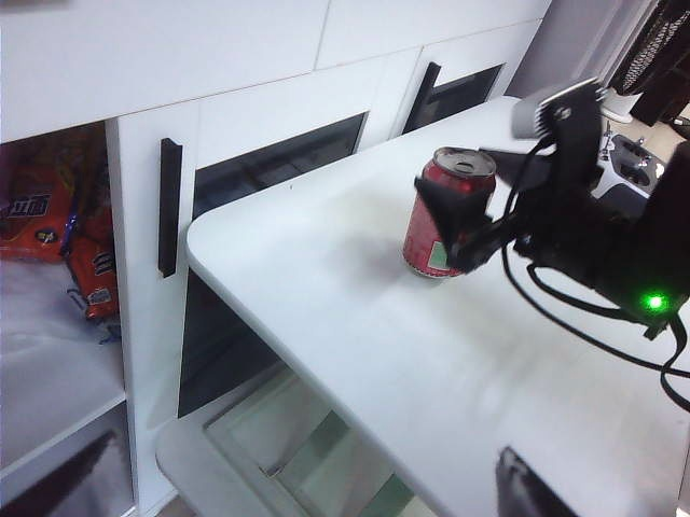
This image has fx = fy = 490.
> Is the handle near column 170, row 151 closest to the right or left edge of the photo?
left
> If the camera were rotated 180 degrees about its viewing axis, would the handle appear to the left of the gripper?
no
